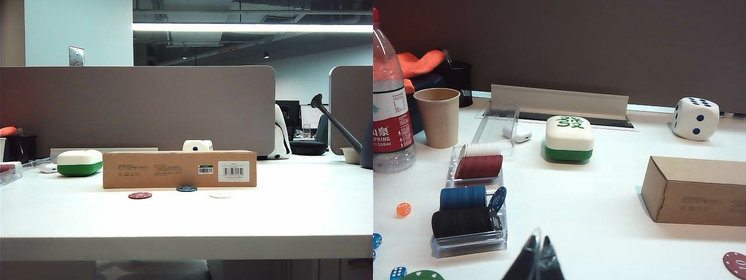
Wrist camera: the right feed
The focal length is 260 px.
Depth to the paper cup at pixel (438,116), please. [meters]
Close to 0.45 m.
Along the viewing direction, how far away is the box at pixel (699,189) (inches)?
Maybe 13 in.
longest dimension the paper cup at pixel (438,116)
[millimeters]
I'd put the paper cup at pixel (438,116) at 109 mm.
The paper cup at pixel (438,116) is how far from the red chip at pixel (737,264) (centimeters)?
Just about 48 cm.
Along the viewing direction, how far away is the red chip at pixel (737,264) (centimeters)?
It's roughly 30 cm from the lens.
